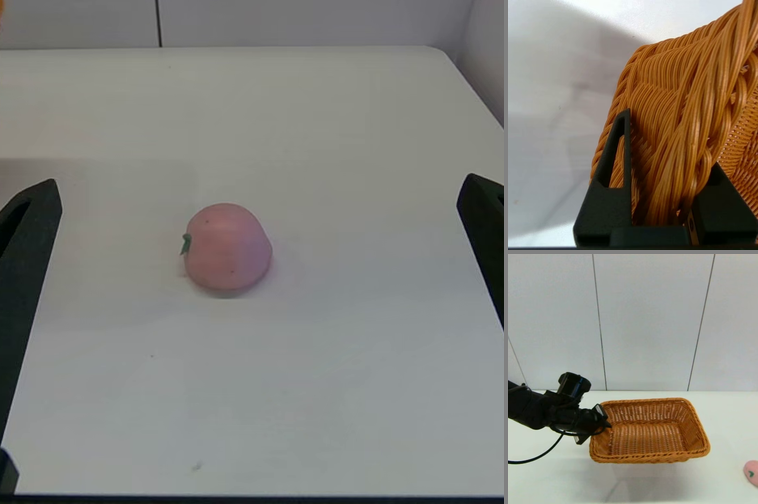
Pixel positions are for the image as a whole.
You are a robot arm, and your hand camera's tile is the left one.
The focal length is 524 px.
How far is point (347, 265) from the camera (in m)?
0.39
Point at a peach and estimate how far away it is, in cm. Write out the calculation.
Position in the image: (225, 247)
Edge pixels: (226, 203), (226, 295)
Span in the image = 295 − 203 = 92 px
Physical span ≈ 6.4 cm
Depth = focal length × physical span ÷ span in the image = 524 × 6.4 ÷ 92 = 36.5 cm
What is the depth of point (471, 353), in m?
0.32
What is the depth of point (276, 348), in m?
0.33
